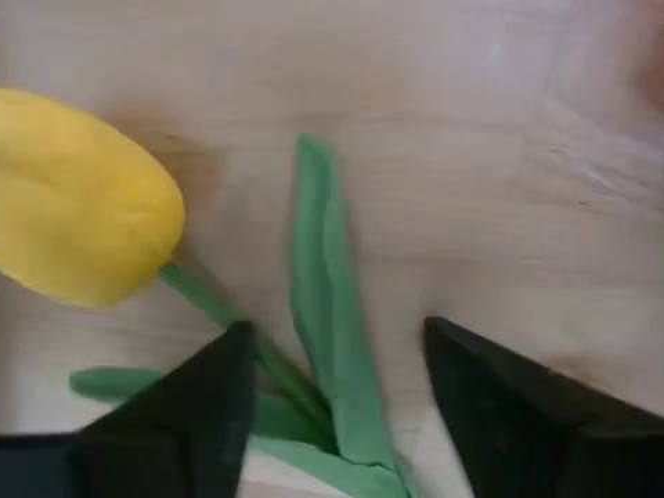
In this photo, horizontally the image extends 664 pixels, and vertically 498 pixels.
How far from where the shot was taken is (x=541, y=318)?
9.8 centimetres

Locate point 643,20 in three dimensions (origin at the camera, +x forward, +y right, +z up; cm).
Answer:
(8.0, 5.3, 3.9)

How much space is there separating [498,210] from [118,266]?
73mm

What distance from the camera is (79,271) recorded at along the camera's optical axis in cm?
7.3

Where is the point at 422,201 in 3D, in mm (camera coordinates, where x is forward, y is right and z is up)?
(90, 18, 9)

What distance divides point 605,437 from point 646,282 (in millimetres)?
55

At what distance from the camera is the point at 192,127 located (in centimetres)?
8.7

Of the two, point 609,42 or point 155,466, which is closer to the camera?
point 155,466

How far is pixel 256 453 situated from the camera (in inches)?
4.48

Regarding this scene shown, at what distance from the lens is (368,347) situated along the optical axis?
0.100m

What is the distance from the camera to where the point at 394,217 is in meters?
0.091

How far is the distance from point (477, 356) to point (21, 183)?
8.1 cm

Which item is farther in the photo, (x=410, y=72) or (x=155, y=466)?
(x=410, y=72)

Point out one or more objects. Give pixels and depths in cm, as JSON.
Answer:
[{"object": "green stem", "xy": [213, 305], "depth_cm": 9.8}, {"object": "orange tulip", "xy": [46, 195], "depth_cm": 6.8}]

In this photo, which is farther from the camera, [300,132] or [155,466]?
[300,132]

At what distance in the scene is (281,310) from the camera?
9.9 centimetres

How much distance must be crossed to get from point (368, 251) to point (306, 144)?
2.5 cm

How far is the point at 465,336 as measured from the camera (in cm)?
9.2
